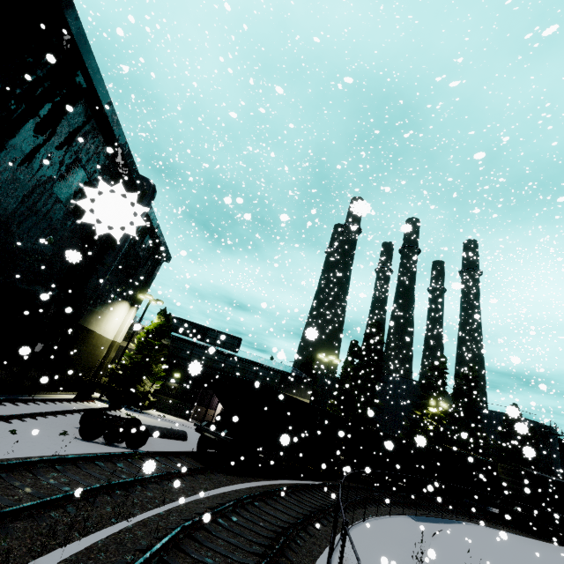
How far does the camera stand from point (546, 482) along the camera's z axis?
2631 cm

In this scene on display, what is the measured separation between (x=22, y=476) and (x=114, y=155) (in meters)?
17.9

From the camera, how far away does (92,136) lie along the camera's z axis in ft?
53.9

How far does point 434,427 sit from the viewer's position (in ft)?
116

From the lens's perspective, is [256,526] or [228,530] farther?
[256,526]

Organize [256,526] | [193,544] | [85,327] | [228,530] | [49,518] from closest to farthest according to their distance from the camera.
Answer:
[49,518] < [193,544] < [228,530] < [256,526] < [85,327]

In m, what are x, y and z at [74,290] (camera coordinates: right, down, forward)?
(-14.17, 0.57, 19.25)

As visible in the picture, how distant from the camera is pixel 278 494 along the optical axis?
12.5 metres

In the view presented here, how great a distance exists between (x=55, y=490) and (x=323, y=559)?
757 cm

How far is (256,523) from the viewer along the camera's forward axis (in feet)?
29.2

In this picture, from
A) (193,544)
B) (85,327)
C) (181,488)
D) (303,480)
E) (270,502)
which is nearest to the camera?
(193,544)

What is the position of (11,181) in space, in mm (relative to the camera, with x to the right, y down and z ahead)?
(-12145, -4537, 12680)

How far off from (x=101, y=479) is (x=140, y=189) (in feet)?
62.7

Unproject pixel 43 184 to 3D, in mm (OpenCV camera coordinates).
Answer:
(-12105, -4945, 14320)

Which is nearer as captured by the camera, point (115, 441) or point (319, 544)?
point (319, 544)

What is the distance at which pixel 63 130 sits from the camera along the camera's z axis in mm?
14422

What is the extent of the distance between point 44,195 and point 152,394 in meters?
22.3

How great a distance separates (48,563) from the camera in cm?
487

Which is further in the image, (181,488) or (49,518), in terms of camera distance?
(181,488)

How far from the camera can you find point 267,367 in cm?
3272

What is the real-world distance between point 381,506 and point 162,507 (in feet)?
48.5

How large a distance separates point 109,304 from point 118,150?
1335 cm

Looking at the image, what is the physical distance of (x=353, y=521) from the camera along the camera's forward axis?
42.1 ft
